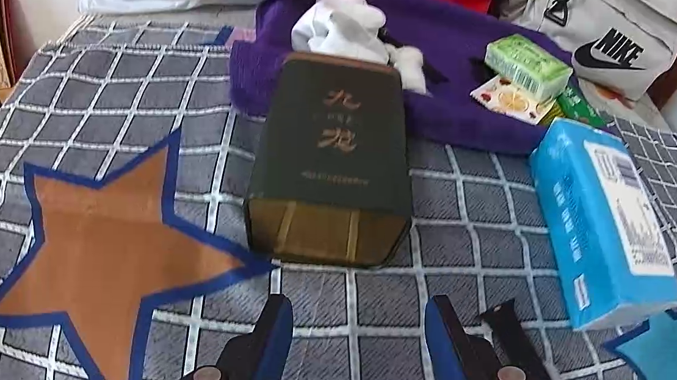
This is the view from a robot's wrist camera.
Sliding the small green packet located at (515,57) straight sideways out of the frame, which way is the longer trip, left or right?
left
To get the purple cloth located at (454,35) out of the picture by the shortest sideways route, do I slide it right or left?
right
